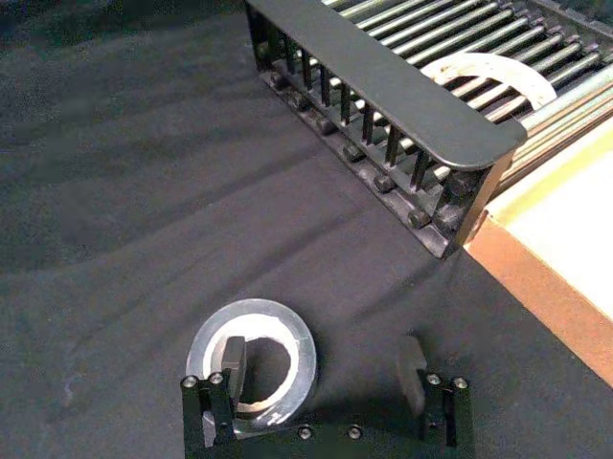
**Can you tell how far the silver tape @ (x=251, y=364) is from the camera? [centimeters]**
The silver tape @ (x=251, y=364) sits about 19.0 cm away.

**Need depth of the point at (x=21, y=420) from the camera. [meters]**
Estimated at 0.185 m.

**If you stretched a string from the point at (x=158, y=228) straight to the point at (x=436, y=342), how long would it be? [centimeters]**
Straight line: 17.8 cm.

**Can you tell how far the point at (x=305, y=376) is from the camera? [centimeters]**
About 16.2 cm.

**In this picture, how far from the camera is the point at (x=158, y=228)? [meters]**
The camera is 0.240 m from the point at (x=158, y=228).

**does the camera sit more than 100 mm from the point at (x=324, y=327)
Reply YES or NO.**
YES

